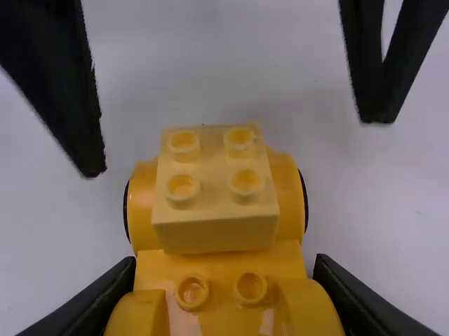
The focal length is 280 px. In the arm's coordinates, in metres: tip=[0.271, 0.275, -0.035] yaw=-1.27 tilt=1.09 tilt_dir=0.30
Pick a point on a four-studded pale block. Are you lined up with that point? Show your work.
Four-studded pale block: at (215, 190)
Where the gripper would land, going straight down: (227, 271)
Offset right in the image: about -0.003 m
Offset up in the image: about 0.013 m
Image right, in the arm's axes = (cos(yaw), sin(yaw)) = (cos(-1.27), sin(-1.27)) = (0.296, -0.955)
Image up, in the arm's axes = (-sin(yaw), cos(yaw)) = (0.955, 0.296)
Move = offset right * image right + offset up * image up = -0.003 * (0.296, -0.955) + 0.013 * (0.955, 0.296) = (0.012, 0.007) m
Target = tip + move = (0.271, 0.275) + (0.012, 0.007) = (0.283, 0.282) m
Distance to move = sqrt(0.012^2 + 0.007^2) = 0.014 m
Lined up (within 0.02 m)? 0.014 < 0.02, so yes
